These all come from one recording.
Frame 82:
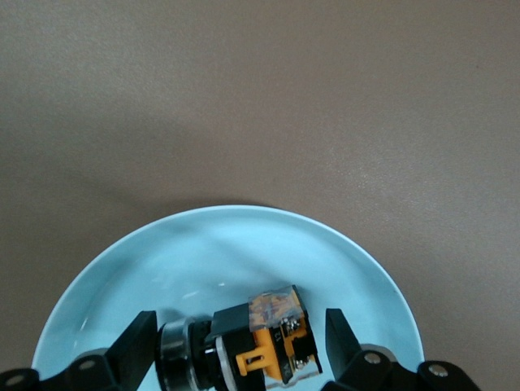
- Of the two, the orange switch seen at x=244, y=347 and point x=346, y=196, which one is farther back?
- Point x=346, y=196.
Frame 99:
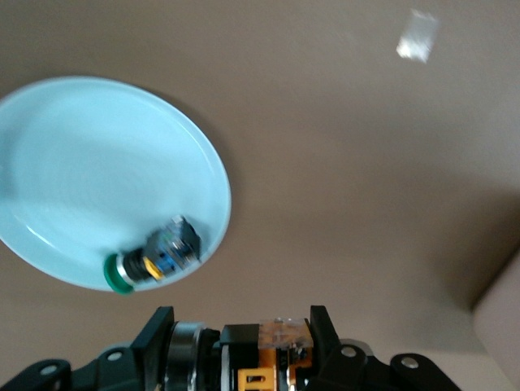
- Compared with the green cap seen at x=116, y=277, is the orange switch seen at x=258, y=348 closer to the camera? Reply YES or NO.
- YES.
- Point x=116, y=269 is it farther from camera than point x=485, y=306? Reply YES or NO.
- NO.
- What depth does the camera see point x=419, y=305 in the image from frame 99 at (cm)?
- 39.2 centimetres.
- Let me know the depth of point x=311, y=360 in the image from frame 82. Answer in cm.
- 13.2 centimetres.
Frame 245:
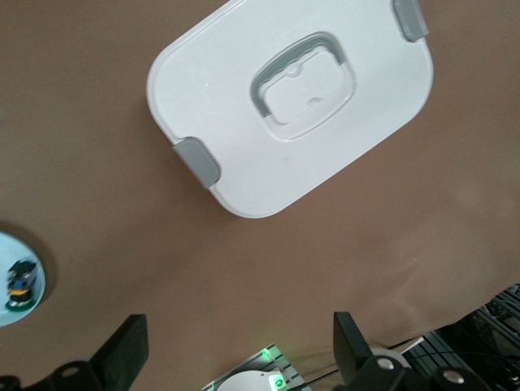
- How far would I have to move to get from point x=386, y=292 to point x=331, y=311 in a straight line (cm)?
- 13.4 centimetres.
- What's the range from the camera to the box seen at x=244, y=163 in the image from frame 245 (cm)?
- 39.2 centimetres.
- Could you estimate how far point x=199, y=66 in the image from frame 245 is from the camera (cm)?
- 34.9 centimetres.
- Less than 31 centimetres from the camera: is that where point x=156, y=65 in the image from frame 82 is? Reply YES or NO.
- YES.
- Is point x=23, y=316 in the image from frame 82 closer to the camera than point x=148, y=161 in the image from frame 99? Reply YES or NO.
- YES.
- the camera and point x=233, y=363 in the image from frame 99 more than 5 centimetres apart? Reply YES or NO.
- YES.
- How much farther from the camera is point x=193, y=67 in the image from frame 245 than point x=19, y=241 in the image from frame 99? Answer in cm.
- 9.0 centimetres.
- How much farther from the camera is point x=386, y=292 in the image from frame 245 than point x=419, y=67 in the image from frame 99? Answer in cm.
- 46.5 centimetres.
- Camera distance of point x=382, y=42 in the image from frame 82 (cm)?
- 15.7 centimetres.
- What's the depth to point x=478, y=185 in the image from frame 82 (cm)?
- 16.8 centimetres.
